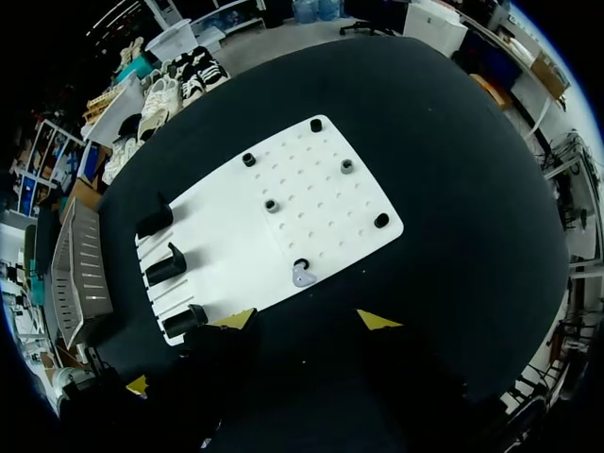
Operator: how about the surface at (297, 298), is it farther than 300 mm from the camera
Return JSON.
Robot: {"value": false}
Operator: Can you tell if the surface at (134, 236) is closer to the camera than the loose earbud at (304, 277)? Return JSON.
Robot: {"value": false}
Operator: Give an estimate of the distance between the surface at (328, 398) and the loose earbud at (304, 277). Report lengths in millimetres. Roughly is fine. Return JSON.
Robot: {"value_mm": 145}
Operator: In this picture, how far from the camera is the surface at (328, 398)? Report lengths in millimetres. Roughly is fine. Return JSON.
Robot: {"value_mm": 158}
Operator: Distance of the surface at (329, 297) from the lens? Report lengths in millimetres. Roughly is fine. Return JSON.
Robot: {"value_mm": 176}
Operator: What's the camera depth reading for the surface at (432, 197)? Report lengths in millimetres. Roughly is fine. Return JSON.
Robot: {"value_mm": 177}
